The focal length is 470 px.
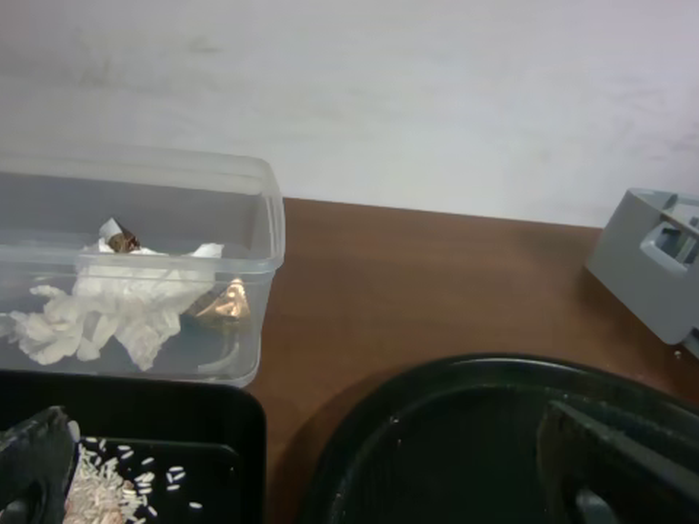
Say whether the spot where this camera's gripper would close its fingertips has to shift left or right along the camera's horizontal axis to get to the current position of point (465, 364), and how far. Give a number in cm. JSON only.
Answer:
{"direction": "right", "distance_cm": 9.5}

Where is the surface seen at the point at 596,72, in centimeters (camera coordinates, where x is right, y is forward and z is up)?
(31.2, 62.5, 24.1)

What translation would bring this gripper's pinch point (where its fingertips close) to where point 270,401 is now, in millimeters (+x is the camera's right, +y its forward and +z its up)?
(-46, 227, -62)

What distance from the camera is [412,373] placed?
342 mm

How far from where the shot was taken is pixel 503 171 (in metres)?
0.67

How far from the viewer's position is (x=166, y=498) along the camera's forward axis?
24.4 cm

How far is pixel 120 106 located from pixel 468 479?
534 mm

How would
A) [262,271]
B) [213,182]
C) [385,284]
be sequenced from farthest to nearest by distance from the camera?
[385,284]
[213,182]
[262,271]

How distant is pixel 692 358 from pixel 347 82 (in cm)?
46.3

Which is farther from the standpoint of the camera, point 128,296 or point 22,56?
point 22,56

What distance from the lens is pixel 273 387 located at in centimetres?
33.3

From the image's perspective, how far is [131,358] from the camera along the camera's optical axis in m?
0.31

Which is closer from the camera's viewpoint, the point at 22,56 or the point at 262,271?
the point at 262,271

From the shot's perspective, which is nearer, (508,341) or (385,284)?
(508,341)

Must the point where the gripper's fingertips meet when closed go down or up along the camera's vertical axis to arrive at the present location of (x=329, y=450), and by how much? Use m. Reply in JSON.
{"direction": "down", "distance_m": 0.074}

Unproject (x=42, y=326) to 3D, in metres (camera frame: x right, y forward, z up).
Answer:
(-0.191, 0.278, -0.040)

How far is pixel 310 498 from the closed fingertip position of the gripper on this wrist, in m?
0.18

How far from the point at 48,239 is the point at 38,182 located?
0.181 ft

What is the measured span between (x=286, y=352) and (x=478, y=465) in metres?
0.16

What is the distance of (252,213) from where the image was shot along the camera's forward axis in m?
0.45

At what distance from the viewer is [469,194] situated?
68.0 cm

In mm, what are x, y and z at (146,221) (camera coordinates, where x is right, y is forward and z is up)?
(-196, 441, 39)

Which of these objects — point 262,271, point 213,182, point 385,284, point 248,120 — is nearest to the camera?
point 262,271

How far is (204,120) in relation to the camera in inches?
22.39

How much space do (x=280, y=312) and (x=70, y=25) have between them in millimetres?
398

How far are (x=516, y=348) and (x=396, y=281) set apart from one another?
0.428ft

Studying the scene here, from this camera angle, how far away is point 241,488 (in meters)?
0.26
